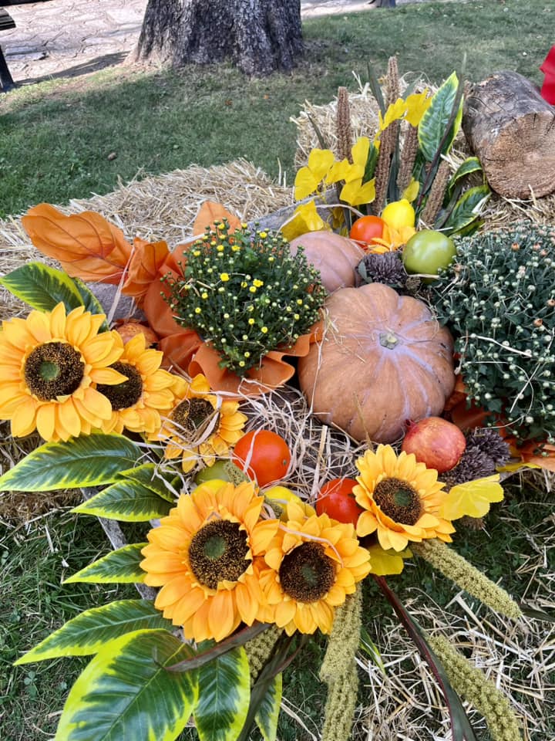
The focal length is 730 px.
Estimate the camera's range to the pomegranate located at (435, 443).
About 38.6 in.
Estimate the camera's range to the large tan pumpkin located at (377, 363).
About 41.8 in.
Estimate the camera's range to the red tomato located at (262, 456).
About 38.3 in.
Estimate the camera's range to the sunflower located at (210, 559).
About 32.5 in.
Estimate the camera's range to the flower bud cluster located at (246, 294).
About 39.3 in.
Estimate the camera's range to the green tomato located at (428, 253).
About 45.3 in.
